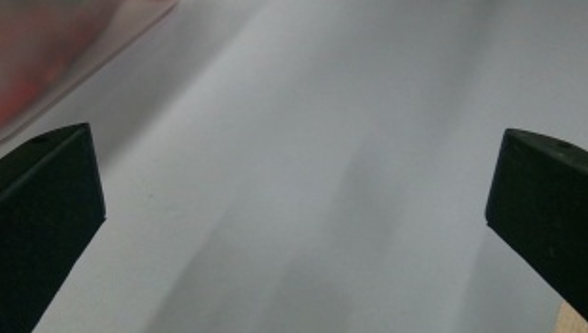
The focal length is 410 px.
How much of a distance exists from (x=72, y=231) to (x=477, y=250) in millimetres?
125

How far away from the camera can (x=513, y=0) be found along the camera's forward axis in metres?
0.209

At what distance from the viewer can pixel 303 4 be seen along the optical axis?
202mm

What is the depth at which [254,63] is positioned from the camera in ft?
0.594

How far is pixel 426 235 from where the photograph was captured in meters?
0.145

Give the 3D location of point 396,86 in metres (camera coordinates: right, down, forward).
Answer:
(0.043, -0.035, 0.178)

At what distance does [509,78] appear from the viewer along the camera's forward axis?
183mm

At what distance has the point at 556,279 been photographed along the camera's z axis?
82mm

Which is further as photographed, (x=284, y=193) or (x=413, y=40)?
(x=413, y=40)

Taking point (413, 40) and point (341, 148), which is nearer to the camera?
point (341, 148)

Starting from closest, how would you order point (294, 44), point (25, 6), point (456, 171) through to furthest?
point (25, 6), point (456, 171), point (294, 44)

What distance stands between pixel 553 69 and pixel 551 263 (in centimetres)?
13.7

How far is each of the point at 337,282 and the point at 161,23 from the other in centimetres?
14.3

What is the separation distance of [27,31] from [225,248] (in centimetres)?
10.1

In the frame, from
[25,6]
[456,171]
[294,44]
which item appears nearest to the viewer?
[25,6]

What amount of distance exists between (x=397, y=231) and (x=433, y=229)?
0.013 metres

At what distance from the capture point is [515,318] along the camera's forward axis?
0.133m

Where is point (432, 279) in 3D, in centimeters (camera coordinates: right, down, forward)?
(4.5, 3.6, 13.8)

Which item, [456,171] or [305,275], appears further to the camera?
[456,171]

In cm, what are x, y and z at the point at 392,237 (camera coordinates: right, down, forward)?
(3.3, 2.4, 14.4)

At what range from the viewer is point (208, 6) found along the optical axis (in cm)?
19.8

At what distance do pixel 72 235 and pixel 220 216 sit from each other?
0.074 metres

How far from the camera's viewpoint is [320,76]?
0.586ft
